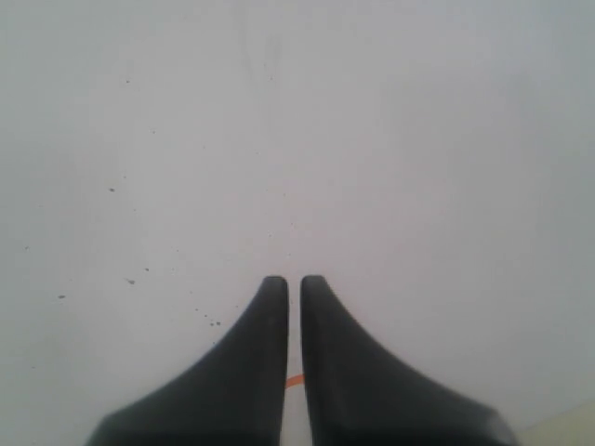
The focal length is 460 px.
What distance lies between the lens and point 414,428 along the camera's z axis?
0.158ft

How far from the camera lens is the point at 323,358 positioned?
0.240 ft

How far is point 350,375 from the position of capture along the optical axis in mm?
66

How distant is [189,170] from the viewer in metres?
0.557

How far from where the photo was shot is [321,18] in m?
0.553

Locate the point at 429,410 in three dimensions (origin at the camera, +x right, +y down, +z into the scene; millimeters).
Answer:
(15, 24, 54)

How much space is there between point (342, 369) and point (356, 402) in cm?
1.2

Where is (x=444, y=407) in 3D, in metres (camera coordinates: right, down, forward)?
(0.018, 0.024, 0.055)

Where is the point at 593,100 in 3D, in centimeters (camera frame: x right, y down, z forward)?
(38.1, -13.0, 59.1)

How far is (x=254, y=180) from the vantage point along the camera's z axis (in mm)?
566

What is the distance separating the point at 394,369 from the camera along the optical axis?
0.068 m

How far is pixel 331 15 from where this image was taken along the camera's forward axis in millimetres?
553

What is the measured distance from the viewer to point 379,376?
6.6 cm
